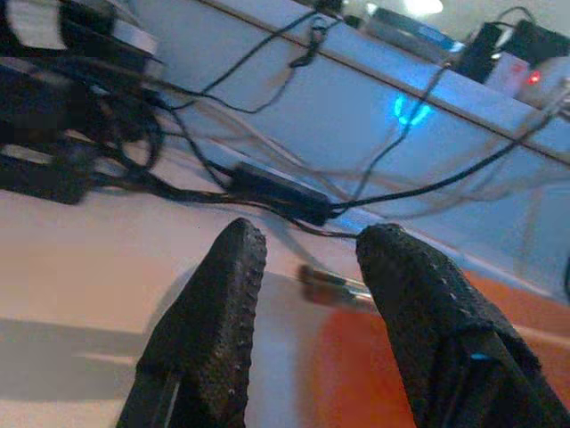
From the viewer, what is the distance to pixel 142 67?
15.96 inches

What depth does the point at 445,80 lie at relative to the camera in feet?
1.391

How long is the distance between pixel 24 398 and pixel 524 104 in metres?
0.502

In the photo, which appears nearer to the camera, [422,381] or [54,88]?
[422,381]

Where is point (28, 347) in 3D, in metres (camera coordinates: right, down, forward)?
(-0.100, 0.049, 0.137)

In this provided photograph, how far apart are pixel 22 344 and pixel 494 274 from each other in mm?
523

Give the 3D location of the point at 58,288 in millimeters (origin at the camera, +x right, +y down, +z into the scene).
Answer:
(-110, 34, 170)

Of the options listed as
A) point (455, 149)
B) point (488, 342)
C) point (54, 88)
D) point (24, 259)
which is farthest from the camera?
point (455, 149)

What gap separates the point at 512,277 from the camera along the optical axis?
49.5 cm

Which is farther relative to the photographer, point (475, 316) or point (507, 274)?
point (507, 274)

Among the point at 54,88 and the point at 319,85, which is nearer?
the point at 54,88

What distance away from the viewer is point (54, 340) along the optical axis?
14.4cm

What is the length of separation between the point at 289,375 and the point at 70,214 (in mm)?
173

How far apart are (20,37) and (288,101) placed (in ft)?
0.920

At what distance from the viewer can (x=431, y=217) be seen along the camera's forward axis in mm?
485

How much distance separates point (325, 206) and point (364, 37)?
20.5 centimetres

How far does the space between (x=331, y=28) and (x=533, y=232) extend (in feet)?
1.204

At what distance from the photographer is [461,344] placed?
0.194ft

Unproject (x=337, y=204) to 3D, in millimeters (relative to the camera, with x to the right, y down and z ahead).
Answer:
(61, -16, 452)

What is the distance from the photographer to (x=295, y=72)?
0.448 m

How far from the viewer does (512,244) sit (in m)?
0.481

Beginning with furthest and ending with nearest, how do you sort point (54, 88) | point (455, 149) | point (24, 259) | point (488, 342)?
point (455, 149), point (54, 88), point (24, 259), point (488, 342)

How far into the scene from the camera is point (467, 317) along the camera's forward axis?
61 millimetres
